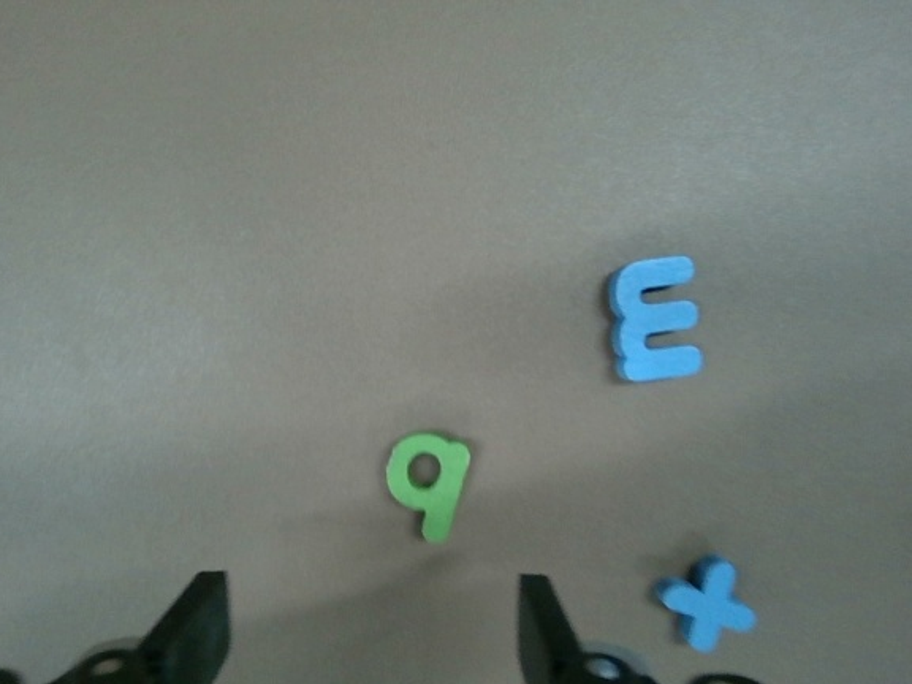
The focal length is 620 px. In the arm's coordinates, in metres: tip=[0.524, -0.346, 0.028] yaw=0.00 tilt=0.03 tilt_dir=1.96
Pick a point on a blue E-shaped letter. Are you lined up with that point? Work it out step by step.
Blue E-shaped letter: at (643, 363)
Spot straight below the gripper: (380, 572)
Offset right in the image ≈ 0.082 m
Offset up in the image ≈ 0.066 m
Image right, in the arm's axes = (cos(yaw), sin(yaw)) = (cos(0.00), sin(0.00)) = (1.000, 0.000)
Image up, in the arm's axes = (-sin(yaw), cos(yaw)) = (0.000, 1.000)
Move = offset right · image right + offset up · image up = 0.082 · (1.000, 0.000) + 0.066 · (0.000, 1.000) = (0.082, 0.066) m
New position = tip + move = (0.524, -0.346) + (0.082, 0.066) = (0.606, -0.280) m
Length of the move = √(0.082² + 0.066²) = 0.105 m
Lined up (within 0.02 m)? 0.105 ≥ 0.02, so no
